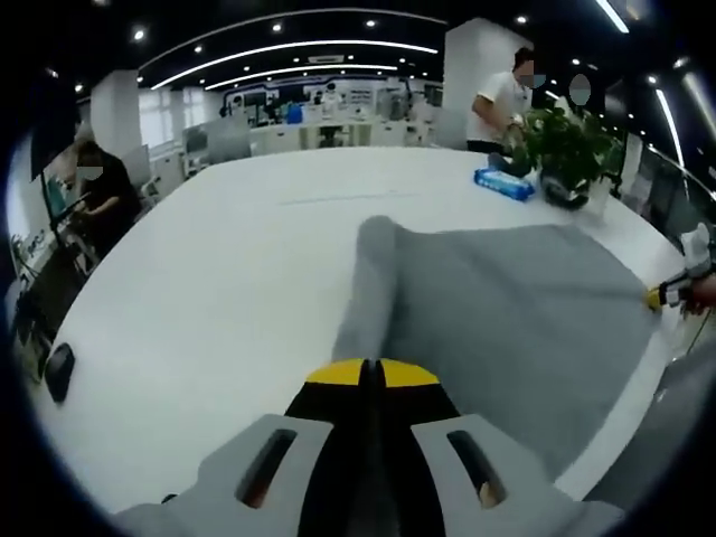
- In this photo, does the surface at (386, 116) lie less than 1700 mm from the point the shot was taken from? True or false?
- False
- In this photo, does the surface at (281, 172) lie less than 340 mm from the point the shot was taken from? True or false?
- False
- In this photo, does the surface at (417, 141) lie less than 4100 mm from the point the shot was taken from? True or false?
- True
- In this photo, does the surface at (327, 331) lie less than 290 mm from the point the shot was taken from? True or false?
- True
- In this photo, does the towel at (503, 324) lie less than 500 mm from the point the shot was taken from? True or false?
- True
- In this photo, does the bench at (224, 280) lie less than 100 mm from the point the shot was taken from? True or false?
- False
